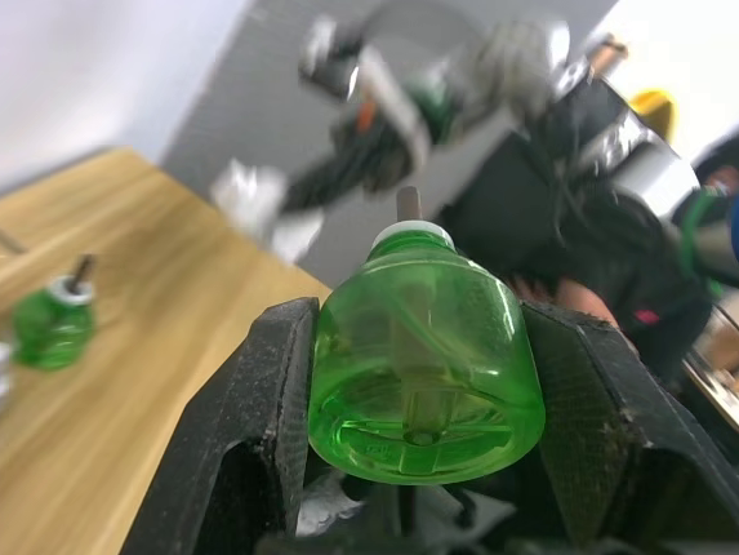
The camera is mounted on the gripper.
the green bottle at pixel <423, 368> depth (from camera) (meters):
0.08
